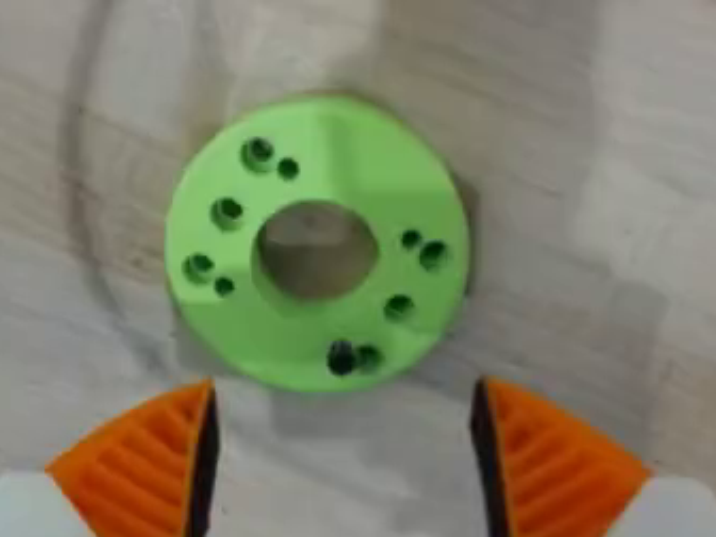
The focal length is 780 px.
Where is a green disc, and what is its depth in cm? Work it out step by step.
Location: (314, 150)
Endpoints: (213, 140), (425, 353)
Span in the image = sqrt((425 - 213)**2 + (353 - 140)**2) = 301 px
Actual span ~ 8.9 cm
Depth = focal length * actual span / span in the image = 780 * 8.9 / 301 = 23.1 cm
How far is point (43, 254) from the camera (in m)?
0.251
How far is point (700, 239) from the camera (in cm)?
24.4
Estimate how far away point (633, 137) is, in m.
0.230
